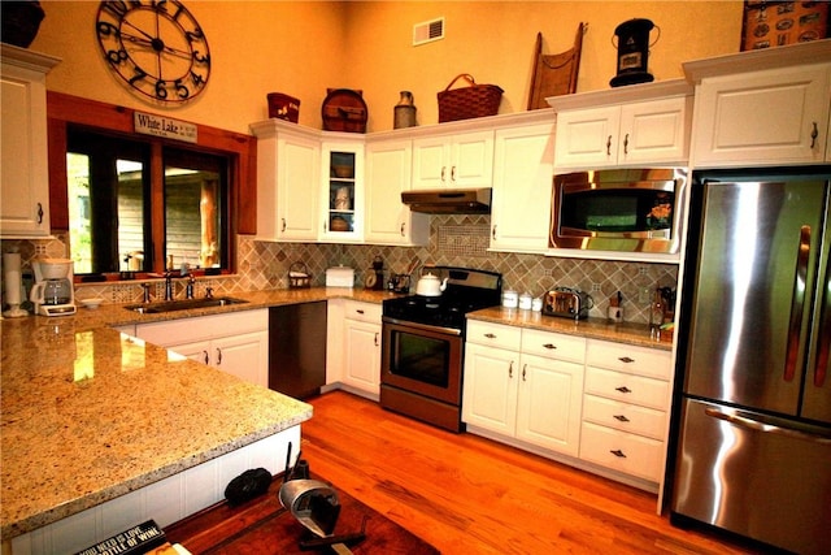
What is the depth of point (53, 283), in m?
2.535
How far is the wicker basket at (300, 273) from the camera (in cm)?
416.6
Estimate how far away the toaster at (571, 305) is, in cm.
312.1
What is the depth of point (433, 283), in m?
3.518
